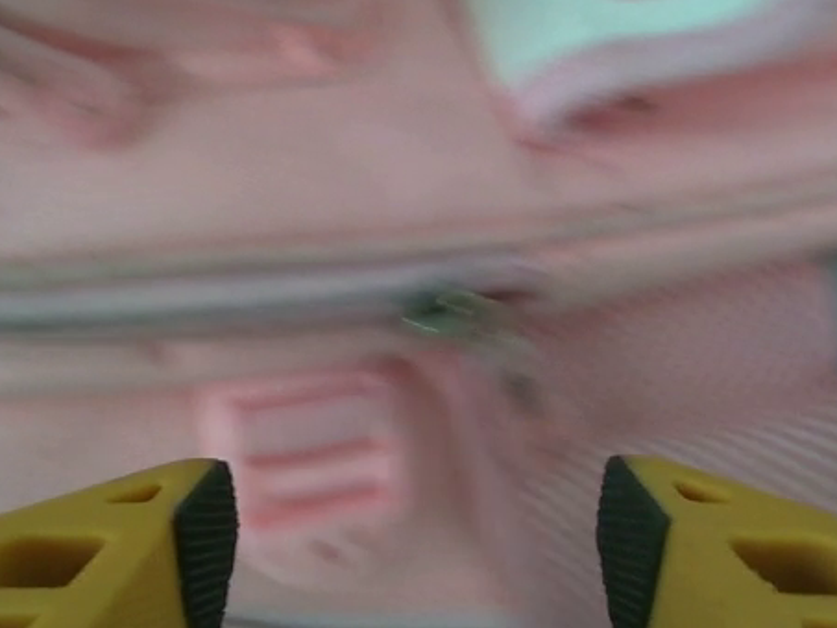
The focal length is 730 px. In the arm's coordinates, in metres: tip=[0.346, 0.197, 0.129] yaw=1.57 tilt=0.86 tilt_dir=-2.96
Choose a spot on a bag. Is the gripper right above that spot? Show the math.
Bag: at (653, 320)
Going straight down, the gripper lands at: (470, 498)
Gap right in the picture ≈ 0.036 m
Gap up in the picture ≈ 0.031 m
Picture right, in the arm's axes = (cos(yaw), sin(yaw)) = (cos(1.57), sin(1.57)) = (0.001, 1.000)
Picture up, in the arm's axes = (-sin(yaw), cos(yaw)) = (-1.000, 0.001)
Move = gap right × picture right + gap up × picture up = 0.036 × (0.001, 1.000) + 0.031 × (-1.000, 0.001) = (-0.031, 0.036) m
New position = tip + move = (0.346, 0.197) + (-0.031, 0.036) = (0.315, 0.233) m
Distance to move = √((-0.031)² + 0.036²) = 0.048 m
Lined up (within 0.02 m)? 0.048 ≥ 0.02, so no
